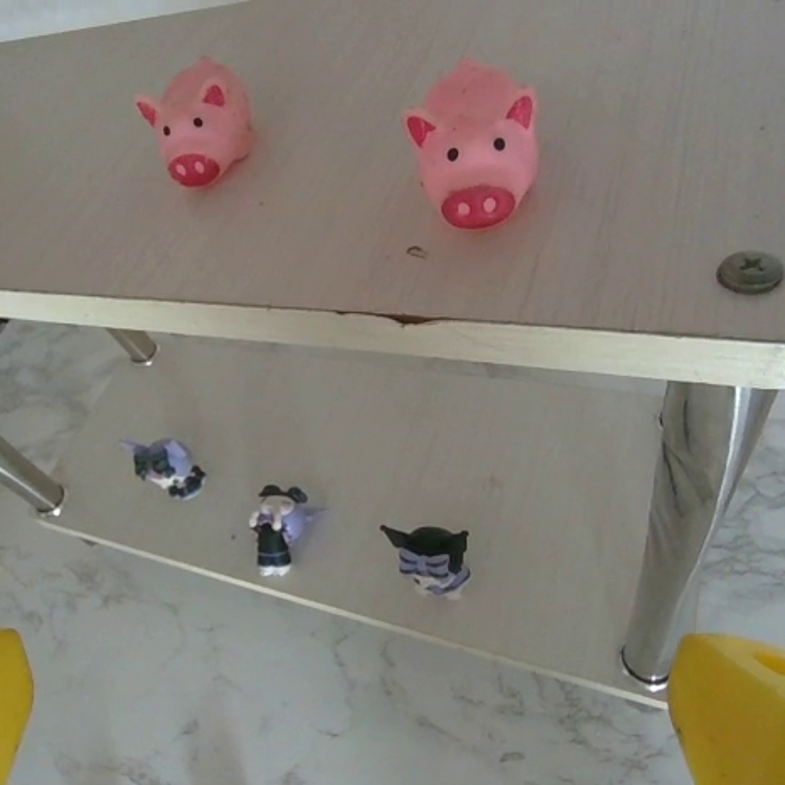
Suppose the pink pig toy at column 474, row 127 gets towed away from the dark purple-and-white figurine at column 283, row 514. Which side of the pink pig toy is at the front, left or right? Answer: right
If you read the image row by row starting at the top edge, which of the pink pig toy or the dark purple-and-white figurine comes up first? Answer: the pink pig toy
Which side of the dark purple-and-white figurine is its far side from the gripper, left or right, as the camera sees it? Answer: left
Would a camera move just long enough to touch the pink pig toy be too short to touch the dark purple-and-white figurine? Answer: yes
